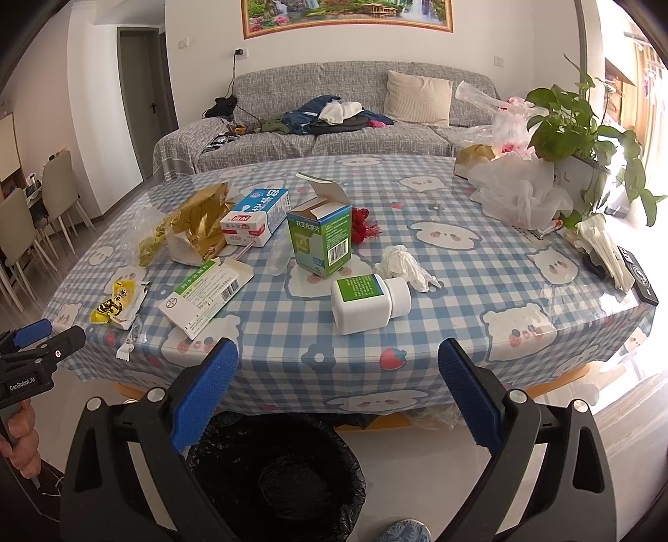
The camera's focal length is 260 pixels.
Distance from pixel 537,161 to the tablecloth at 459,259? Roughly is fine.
343 millimeters
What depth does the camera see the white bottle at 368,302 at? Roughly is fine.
216 millimeters
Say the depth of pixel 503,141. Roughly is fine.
464 millimeters
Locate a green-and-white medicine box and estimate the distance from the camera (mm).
322,238, 259 millimeters
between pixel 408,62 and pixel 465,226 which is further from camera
pixel 408,62
